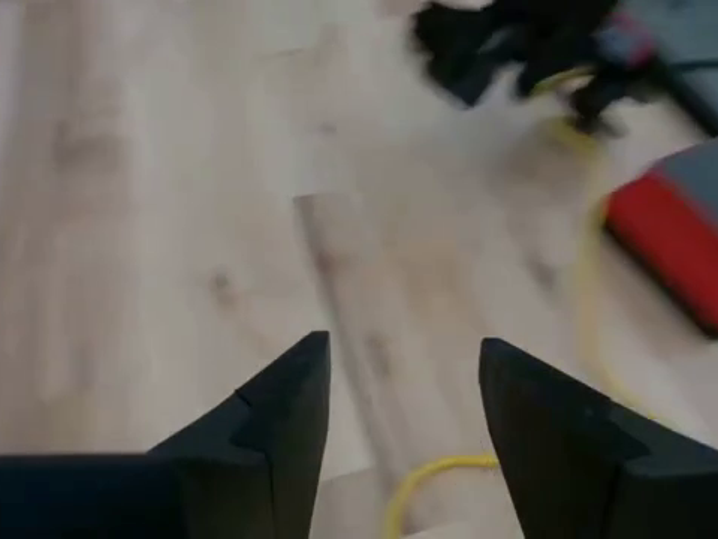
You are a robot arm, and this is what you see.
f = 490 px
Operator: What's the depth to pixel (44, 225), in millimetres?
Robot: The depth is 265 mm.
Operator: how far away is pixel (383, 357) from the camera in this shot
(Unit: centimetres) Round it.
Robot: It's roughly 25 cm from the lens.
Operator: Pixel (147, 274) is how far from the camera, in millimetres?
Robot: Around 257 mm.
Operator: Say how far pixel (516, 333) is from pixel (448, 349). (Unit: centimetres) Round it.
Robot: Best guess: 4 cm.
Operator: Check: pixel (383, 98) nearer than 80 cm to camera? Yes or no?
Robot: yes
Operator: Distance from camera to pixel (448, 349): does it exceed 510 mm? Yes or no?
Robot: no
